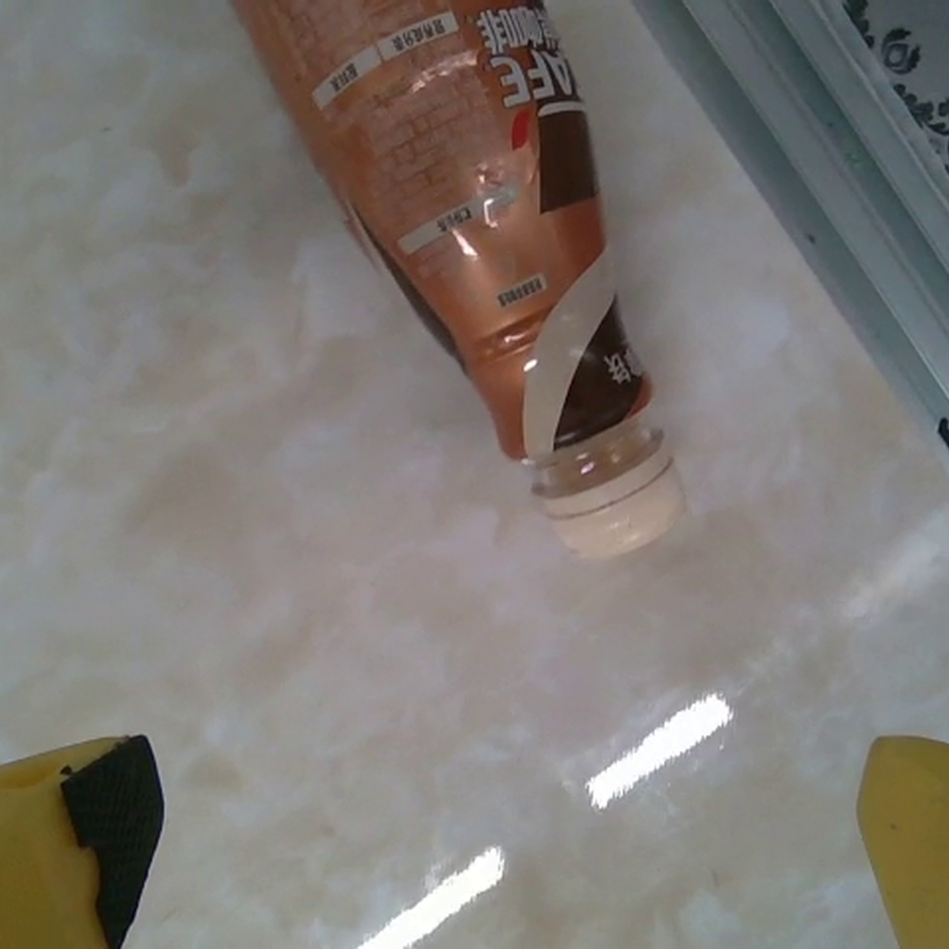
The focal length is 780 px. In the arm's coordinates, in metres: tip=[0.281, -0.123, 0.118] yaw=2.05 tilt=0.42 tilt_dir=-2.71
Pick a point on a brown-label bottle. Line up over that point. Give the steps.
Brown-label bottle: at (463, 178)
Spot straight below the gripper: (496, 604)
Error right in the picture ≈ -0.007 m
Error up in the picture ≈ 0.091 m
Picture right, in the arm's axes = (cos(yaw), sin(yaw)) = (cos(2.05), sin(2.05)) = (-0.461, 0.887)
Picture up, in the arm's axes = (-sin(yaw), cos(yaw)) = (-0.887, -0.461)
Move = error right × picture right + error up × picture up = -0.007 × (-0.461, 0.887) + 0.091 × (-0.887, -0.461) = (-0.077, -0.048) m
Goal = tip + move = (0.281, -0.123) + (-0.077, -0.048) = (0.204, -0.171) m
Distance to move = √((-0.077)² + (-0.048)²) = 0.091 m
Lined up before moving (within 0.02 m)? 0.091 ≥ 0.02, so no
